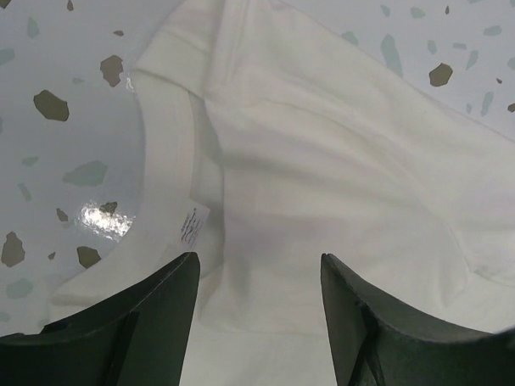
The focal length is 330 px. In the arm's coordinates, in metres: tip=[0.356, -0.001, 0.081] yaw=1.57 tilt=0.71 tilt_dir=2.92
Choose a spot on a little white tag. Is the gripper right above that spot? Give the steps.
Little white tag: pixel (197, 211)
Where the gripper would land: (243, 227)
Offset right in the image: about -0.029 m
Offset up in the image: about 0.011 m
Image right, in the arm's axes = (cos(yaw), sin(yaw)) = (cos(1.57), sin(1.57)) = (0.001, 1.000)
Image up, in the arm's axes = (-sin(yaw), cos(yaw)) = (-1.000, 0.001)
Move = offset right * image right + offset up * image up = -0.029 * (0.001, 1.000) + 0.011 * (-1.000, 0.001) = (-0.011, -0.029) m
Target = tip + move = (0.356, -0.001) + (-0.011, -0.029) = (0.345, -0.030) m
Length of the move = sqrt((-0.011)^2 + (-0.029)^2) = 0.031 m
Lined up (within 0.02 m)? 0.031 >= 0.02, so no
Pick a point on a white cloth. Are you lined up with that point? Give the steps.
White cloth: pixel (342, 164)
Where the gripper would land: (243, 227)
Offset right in the image: about 0.067 m
Offset up in the image: about 0.041 m
Image right, in the arm's axes = (cos(yaw), sin(yaw)) = (cos(1.57), sin(1.57)) = (0.001, 1.000)
Image up, in the arm's axes = (-sin(yaw), cos(yaw)) = (-1.000, 0.001)
Move = offset right * image right + offset up * image up = 0.067 * (0.001, 1.000) + 0.041 * (-1.000, 0.001) = (-0.041, 0.067) m
Target = tip + move = (0.356, -0.001) + (-0.041, 0.067) = (0.315, 0.066) m
Length of the move = sqrt((-0.041)^2 + 0.067^2) = 0.079 m
Lined up (within 0.02 m)? 0.079 >= 0.02, so no
